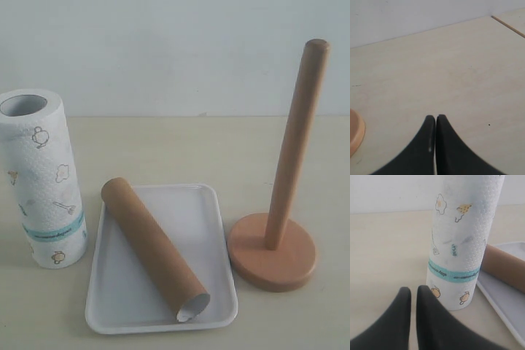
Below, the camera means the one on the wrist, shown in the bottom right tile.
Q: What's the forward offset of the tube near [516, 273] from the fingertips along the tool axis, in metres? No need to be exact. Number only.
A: 0.22
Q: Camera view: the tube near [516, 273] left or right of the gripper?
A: right
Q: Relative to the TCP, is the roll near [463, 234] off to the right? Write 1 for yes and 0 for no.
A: 1
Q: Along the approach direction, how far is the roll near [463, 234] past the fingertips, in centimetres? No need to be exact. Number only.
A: 16
